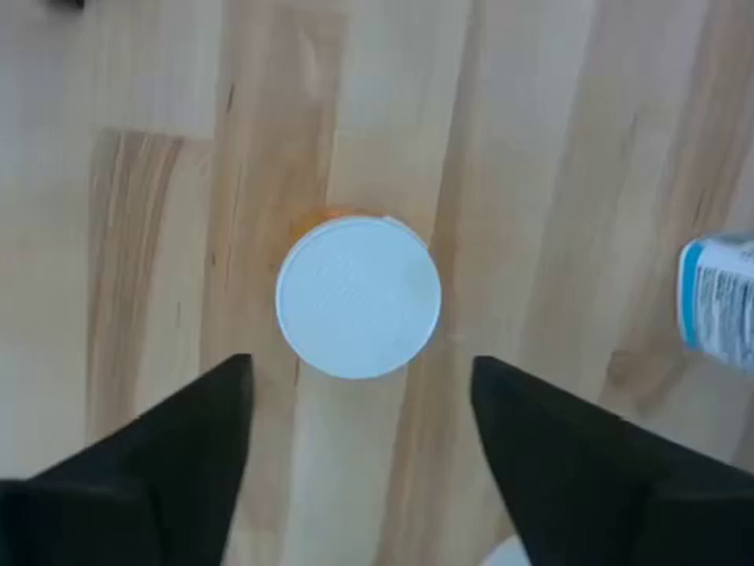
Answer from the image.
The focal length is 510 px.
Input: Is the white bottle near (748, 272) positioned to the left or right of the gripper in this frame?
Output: Going by the photo, right.
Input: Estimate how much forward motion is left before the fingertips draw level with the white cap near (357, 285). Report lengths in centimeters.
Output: Around 3.1 centimeters forward.
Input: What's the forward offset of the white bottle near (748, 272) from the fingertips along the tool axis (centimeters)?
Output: It's 7.1 centimeters.
